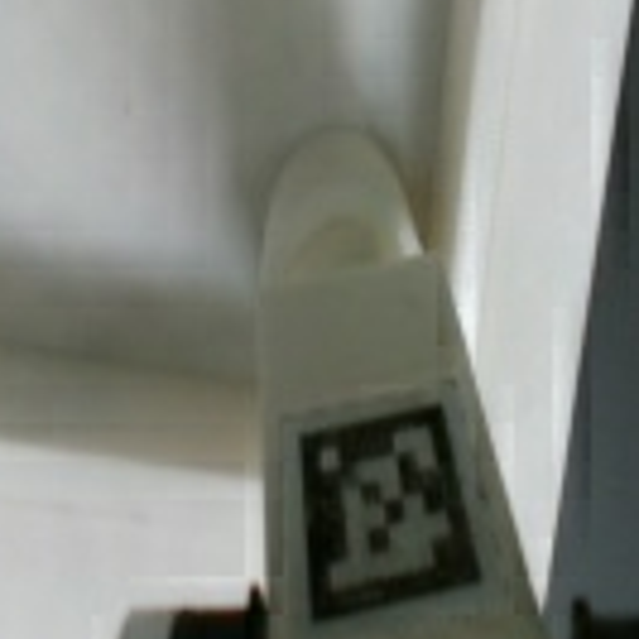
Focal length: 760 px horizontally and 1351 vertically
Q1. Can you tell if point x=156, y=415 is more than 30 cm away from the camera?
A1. no

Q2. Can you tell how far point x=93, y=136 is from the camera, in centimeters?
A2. 16.1 cm

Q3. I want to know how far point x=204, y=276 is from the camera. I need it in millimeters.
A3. 168 mm

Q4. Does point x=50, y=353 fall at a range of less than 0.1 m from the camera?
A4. no

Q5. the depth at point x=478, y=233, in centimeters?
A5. 14.1 cm

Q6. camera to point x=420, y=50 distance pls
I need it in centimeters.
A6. 16.1 cm

